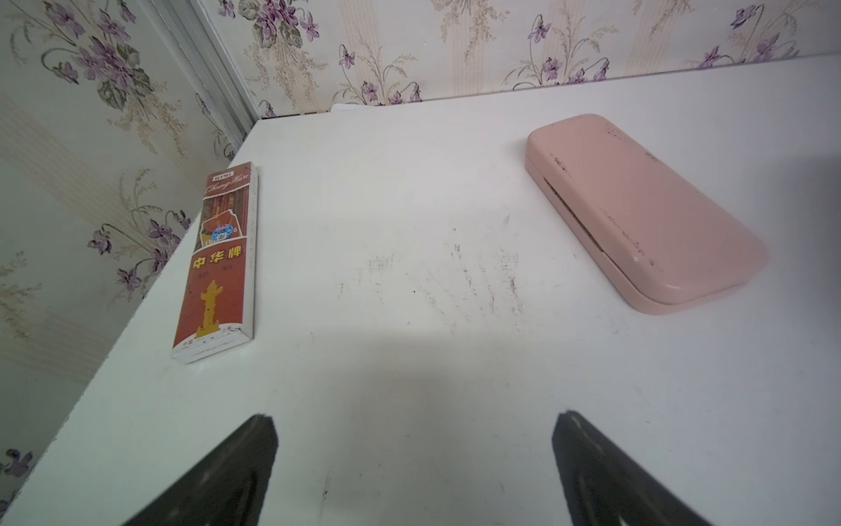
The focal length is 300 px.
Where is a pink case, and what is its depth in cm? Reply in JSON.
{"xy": [676, 253], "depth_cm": 16.9}
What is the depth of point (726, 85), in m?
0.299
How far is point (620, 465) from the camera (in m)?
0.070
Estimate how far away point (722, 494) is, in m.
0.130
